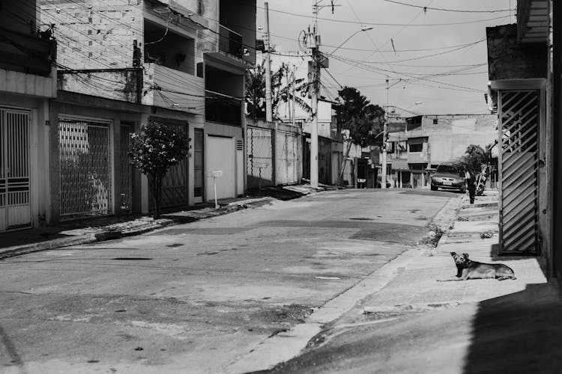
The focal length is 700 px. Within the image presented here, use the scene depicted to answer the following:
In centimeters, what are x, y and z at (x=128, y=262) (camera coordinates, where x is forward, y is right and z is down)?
(1298, -284, 142)

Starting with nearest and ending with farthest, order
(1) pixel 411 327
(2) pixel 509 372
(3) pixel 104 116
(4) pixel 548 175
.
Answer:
(2) pixel 509 372 < (1) pixel 411 327 < (4) pixel 548 175 < (3) pixel 104 116

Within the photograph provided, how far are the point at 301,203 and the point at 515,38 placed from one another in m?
20.1

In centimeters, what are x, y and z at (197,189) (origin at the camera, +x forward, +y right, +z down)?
(3050, -365, 11)

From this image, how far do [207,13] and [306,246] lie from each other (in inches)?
818

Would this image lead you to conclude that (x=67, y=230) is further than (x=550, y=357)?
Yes

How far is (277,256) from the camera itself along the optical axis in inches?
541

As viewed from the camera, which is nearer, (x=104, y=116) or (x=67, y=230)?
(x=67, y=230)

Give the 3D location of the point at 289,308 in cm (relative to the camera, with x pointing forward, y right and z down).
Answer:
(877, 11, 153)

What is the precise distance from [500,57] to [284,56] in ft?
178

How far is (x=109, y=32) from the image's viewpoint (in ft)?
88.1

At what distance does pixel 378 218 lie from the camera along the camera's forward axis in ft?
73.1

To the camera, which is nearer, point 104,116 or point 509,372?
point 509,372

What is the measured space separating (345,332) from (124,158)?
59.7ft

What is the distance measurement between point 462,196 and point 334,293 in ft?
92.2

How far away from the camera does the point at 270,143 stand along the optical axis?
41594 millimetres

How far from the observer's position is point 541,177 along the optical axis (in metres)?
12.0

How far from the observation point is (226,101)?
34500 millimetres

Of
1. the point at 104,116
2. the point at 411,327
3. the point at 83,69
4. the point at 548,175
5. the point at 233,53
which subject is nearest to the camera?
the point at 411,327

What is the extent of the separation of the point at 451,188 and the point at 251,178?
41.3 feet

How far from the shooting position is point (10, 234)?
1783 centimetres

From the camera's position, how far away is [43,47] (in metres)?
19.6

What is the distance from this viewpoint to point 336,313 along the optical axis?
872 centimetres
